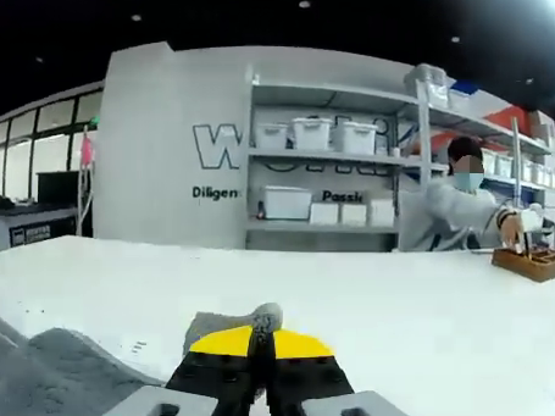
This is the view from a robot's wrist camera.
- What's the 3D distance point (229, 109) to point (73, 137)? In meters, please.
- 2.483 meters
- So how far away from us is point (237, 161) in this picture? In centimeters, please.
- The camera is 249.7 centimeters from point (237, 161).
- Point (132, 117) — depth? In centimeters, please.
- Around 229.5 centimeters.
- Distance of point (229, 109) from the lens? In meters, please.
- It's 2.464 meters away.
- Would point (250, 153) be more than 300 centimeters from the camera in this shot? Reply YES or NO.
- NO
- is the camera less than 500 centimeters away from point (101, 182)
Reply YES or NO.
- YES
